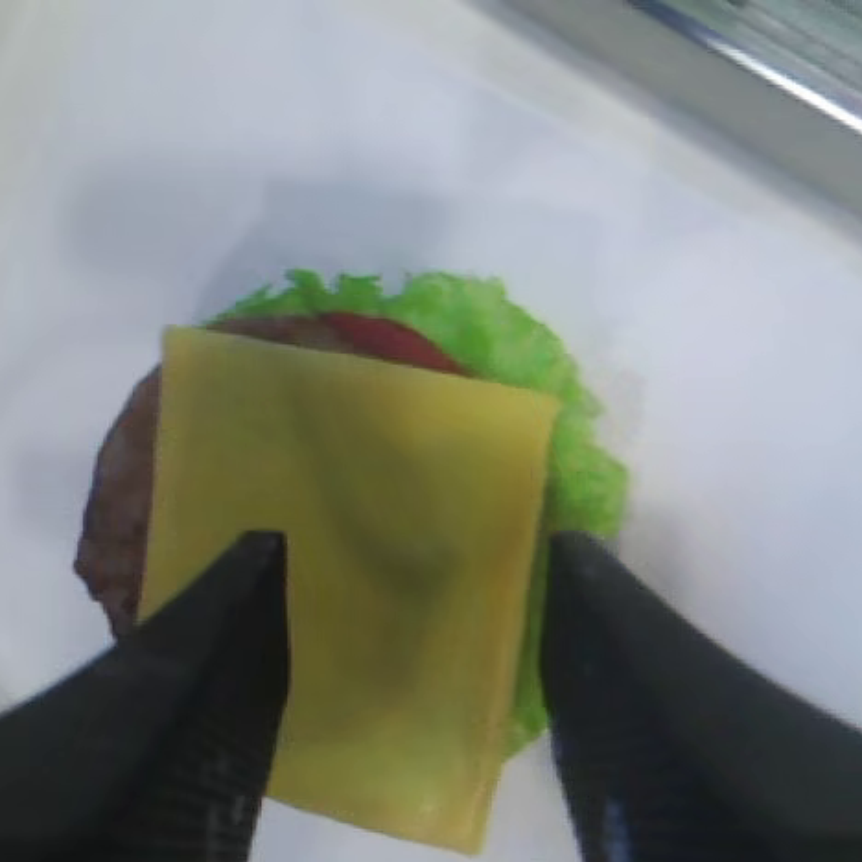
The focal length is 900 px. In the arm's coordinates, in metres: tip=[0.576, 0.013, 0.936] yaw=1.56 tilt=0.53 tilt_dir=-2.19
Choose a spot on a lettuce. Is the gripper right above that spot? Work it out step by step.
Lettuce: at (463, 314)
Going straight down, the gripper lands at: (526, 578)
Gap right in the image: about -0.022 m
Gap up in the image: about 0.048 m
Image right, in the arm's axes = (cos(yaw), sin(yaw)) = (cos(1.56), sin(1.56)) = (0.011, 1.000)
Image up, in the arm's axes = (-sin(yaw), cos(yaw)) = (-1.000, 0.011)
Move = gap right * image right + gap up * image up = -0.022 * (0.011, 1.000) + 0.048 * (-1.000, 0.011) = (-0.048, -0.021) m
New position = tip + move = (0.576, 0.013) + (-0.048, -0.021) = (0.528, -0.008) m
Distance to move = sqrt((-0.048)^2 + (-0.021)^2) = 0.052 m
Lined up (within 0.02 m)? 0.052 >= 0.02, so no
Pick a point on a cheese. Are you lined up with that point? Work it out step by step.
Cheese: at (398, 474)
Going straight down, the gripper lands at: (526, 578)
Gap right in the image: about -0.024 m
Gap up in the image: about 0.018 m
Image right, in the arm's axes = (cos(yaw), sin(yaw)) = (cos(1.56), sin(1.56)) = (0.011, 1.000)
Image up, in the arm's axes = (-sin(yaw), cos(yaw)) = (-1.000, 0.011)
Move = gap right * image right + gap up * image up = -0.024 * (0.011, 1.000) + 0.018 * (-1.000, 0.011) = (-0.018, -0.024) m
New position = tip + move = (0.576, 0.013) + (-0.018, -0.024) = (0.558, -0.011) m
Distance to move = sqrt((-0.018)^2 + (-0.024)^2) = 0.030 m
Lined up (within 0.02 m)? 0.030 >= 0.02, so no
